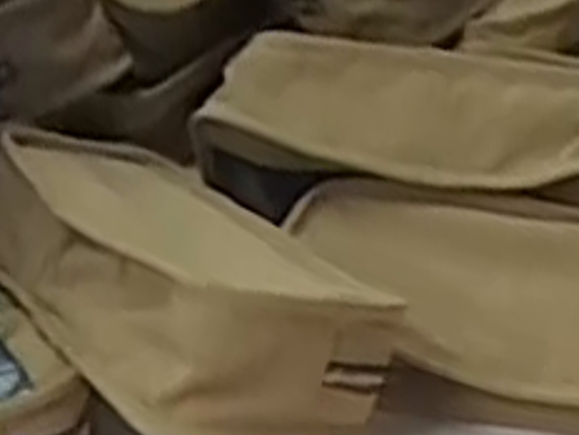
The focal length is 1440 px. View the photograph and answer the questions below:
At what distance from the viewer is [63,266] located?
1.777 feet

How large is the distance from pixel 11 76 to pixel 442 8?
7.92 inches

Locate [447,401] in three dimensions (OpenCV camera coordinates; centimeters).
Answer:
(6.0, 6.9, 54.1)

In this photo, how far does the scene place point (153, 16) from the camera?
2.411ft

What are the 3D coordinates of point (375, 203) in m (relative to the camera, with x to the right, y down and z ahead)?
(0.036, -0.006, 0.598)

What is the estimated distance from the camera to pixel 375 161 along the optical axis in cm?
59.3

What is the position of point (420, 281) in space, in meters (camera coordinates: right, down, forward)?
(0.052, 0.025, 0.565)

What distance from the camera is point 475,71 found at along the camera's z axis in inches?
23.45

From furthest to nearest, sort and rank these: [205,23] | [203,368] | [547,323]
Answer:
[205,23] > [547,323] > [203,368]

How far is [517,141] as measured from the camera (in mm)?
567

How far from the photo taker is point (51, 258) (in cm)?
54.8

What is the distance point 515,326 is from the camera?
538 mm

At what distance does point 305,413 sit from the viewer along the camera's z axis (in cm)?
47.2

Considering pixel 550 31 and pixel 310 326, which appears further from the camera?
pixel 550 31

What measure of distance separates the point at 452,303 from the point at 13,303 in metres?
0.170

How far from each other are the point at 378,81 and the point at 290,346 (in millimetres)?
181

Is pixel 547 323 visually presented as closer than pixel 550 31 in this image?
Yes

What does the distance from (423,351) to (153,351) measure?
10.9 centimetres

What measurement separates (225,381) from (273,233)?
11.4 cm

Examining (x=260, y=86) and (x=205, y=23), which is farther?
(x=205, y=23)

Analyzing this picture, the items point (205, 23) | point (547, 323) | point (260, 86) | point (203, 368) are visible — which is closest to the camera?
point (203, 368)

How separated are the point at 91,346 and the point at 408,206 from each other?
15.4cm

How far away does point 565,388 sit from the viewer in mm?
523
